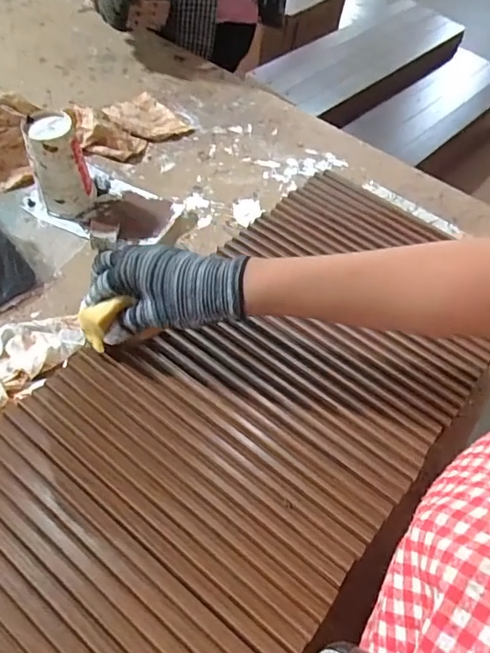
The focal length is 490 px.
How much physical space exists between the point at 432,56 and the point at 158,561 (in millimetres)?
2341

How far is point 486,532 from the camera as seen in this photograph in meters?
0.181

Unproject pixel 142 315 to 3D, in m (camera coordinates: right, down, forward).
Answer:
(-0.087, -0.010, 0.419)

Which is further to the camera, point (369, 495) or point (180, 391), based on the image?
point (180, 391)

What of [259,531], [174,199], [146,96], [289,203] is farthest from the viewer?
[146,96]

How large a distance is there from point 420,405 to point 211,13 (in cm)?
95.0

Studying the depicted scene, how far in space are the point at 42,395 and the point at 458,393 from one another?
382 millimetres

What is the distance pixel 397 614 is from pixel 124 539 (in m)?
0.227

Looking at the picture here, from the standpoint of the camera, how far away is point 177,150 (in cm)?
82.7

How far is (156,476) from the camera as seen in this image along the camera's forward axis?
0.398 m

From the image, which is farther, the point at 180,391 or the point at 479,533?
the point at 180,391

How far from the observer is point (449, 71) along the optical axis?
7.000 ft

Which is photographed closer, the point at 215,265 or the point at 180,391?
the point at 215,265

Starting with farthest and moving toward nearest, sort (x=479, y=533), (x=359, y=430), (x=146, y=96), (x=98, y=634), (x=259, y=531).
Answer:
(x=146, y=96)
(x=359, y=430)
(x=259, y=531)
(x=98, y=634)
(x=479, y=533)

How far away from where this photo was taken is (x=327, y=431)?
0.433m

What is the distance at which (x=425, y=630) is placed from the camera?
17.0cm

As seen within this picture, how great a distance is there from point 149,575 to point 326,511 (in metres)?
0.142

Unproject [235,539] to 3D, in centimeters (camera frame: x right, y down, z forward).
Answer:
(-0.7, 16.2, 37.4)

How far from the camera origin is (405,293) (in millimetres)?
375

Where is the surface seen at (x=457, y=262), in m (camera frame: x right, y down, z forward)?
(0.157, -0.047, 0.364)

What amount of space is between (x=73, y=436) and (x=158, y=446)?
71 mm

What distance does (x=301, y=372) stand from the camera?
46.9 centimetres

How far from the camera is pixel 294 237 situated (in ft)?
1.896
